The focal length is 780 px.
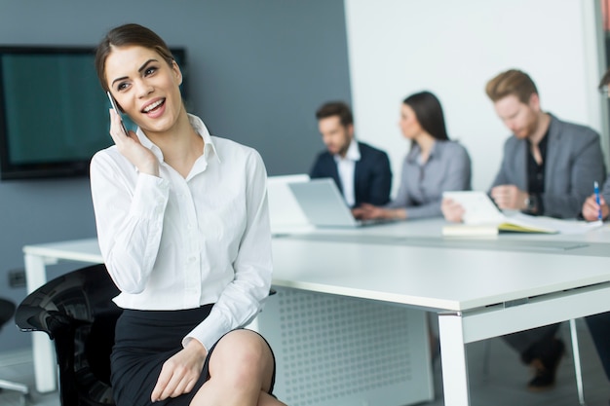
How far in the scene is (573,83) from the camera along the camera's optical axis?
15.1ft

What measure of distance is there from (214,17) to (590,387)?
3.76 m

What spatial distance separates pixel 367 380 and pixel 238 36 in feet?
11.3

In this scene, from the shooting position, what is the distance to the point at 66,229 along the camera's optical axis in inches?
199

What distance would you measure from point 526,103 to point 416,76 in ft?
6.62

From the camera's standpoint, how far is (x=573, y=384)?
10.8ft

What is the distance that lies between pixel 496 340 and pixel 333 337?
1244 millimetres

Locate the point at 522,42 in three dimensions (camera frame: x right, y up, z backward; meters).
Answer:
(1.36, 1.00, -4.88)

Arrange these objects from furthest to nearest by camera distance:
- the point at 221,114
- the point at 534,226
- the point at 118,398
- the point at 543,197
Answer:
the point at 221,114, the point at 543,197, the point at 534,226, the point at 118,398

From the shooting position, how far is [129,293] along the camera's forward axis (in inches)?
75.2

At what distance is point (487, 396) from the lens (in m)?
3.31

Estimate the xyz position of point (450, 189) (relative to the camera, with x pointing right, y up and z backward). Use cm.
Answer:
(80, 7, -429)

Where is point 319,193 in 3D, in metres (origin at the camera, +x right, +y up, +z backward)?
(0.06, 0.04, -3.57)

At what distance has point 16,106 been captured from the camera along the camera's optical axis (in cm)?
482

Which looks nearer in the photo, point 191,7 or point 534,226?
point 534,226

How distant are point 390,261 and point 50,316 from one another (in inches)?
40.4

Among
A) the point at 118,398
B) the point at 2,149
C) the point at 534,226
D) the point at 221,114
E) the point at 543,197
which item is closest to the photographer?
the point at 118,398

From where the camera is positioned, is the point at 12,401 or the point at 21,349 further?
the point at 21,349

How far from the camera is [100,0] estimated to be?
17.1 ft

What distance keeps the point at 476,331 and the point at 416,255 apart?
2.99ft

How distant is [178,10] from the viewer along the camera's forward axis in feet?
18.1

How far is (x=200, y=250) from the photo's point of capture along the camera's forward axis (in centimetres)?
191

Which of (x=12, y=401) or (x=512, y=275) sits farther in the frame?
(x=12, y=401)
